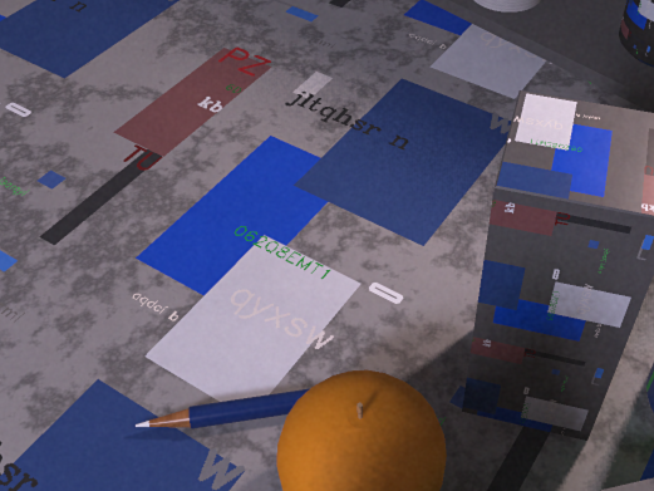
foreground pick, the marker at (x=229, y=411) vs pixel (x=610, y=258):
pixel (x=610, y=258)
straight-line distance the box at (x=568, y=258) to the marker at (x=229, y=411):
215 millimetres
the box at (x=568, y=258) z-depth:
338 millimetres
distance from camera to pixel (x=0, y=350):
507 millimetres
